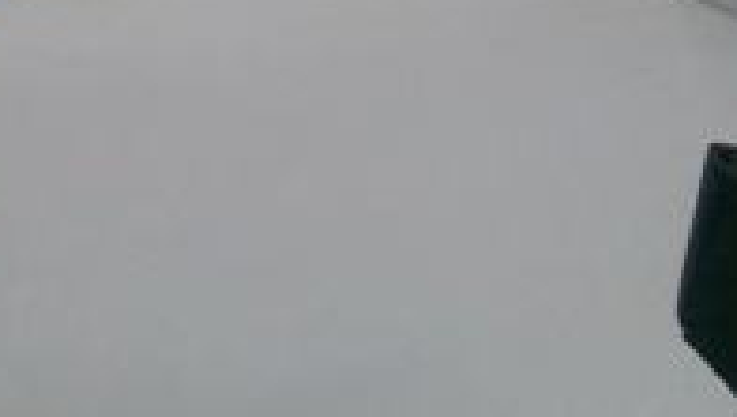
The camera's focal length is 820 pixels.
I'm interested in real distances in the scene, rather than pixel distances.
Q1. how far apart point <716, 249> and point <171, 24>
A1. about 33.4 centimeters

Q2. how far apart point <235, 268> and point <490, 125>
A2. about 14.0 centimeters

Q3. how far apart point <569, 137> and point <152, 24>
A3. about 19.9 centimeters

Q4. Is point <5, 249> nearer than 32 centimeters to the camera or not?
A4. yes

